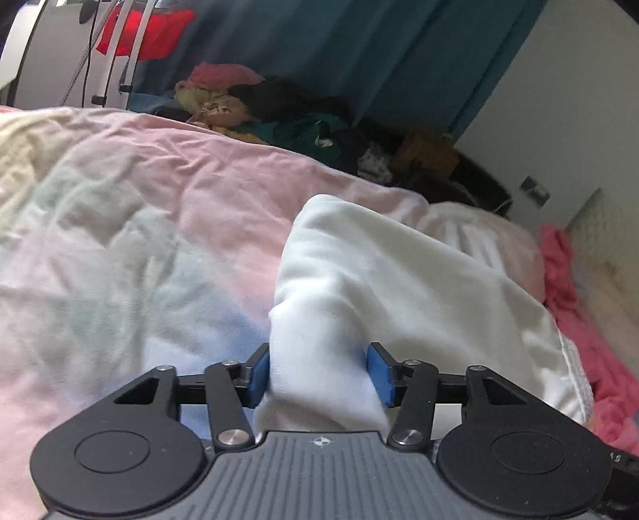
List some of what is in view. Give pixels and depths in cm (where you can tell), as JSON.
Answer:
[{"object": "bed", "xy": [132, 224], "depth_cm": 19.4}, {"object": "teal curtain", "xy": [360, 52], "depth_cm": 111.7}, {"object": "white garment", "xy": [399, 288]}, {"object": "pink cloth", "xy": [575, 304], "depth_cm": 53.5}]

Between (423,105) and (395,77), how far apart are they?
24.7 centimetres

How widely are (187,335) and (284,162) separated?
0.821 feet

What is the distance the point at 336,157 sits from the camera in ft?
3.03

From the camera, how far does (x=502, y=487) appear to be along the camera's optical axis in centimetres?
4.0

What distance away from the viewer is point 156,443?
5.2 centimetres

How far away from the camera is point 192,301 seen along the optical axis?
18.0 cm

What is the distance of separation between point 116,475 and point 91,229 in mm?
201

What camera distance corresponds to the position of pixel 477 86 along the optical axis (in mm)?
1350

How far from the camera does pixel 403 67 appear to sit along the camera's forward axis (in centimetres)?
121.7

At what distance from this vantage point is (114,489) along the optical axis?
0.118 feet

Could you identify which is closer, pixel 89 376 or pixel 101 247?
pixel 89 376

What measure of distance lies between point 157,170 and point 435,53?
1.63 meters

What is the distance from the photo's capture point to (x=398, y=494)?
0.144 ft

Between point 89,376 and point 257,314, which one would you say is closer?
point 89,376

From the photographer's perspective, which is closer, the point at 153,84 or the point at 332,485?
the point at 332,485

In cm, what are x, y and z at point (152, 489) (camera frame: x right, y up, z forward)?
(-3.2, -3.9, 3.9)

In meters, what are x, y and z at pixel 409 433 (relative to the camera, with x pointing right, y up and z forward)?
(0.021, -0.036, 0.063)
